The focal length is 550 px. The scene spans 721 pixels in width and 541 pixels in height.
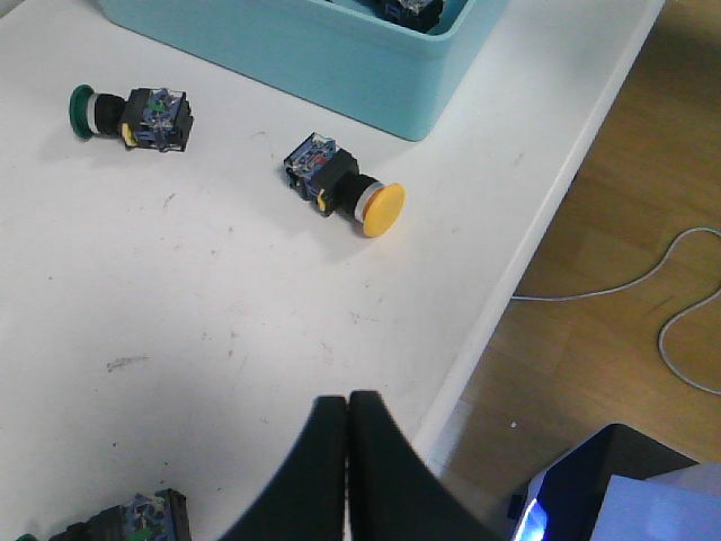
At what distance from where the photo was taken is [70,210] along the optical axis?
38.4cm

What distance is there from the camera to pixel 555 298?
51.54 inches

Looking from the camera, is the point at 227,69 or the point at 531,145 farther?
the point at 227,69

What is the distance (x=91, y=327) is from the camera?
1.131 ft

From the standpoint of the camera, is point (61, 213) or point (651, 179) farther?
point (651, 179)

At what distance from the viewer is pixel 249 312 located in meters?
0.347

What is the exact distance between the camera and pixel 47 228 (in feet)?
1.240

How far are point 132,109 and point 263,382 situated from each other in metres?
0.211

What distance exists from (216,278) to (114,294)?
0.213 feet

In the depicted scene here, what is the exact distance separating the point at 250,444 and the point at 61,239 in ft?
0.627

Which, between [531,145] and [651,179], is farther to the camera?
[651,179]

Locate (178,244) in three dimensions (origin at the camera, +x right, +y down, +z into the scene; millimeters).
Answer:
(-122, -1, 371)

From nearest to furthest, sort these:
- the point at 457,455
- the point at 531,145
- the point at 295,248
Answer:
the point at 295,248 < the point at 531,145 < the point at 457,455

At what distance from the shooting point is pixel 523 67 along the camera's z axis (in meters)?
0.428

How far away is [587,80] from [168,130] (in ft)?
1.016

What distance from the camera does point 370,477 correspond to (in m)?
0.074

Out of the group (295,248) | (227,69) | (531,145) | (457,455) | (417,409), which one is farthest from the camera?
(457,455)

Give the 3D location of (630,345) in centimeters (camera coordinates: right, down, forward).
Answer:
(61.2, 22.6, 126.5)

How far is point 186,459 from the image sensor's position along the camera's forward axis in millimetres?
309

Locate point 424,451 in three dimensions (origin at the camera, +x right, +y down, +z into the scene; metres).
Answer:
(0.035, 0.114, 0.308)

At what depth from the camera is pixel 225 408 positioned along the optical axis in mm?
321

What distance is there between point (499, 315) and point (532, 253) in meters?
0.050

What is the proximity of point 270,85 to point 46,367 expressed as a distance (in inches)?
9.78
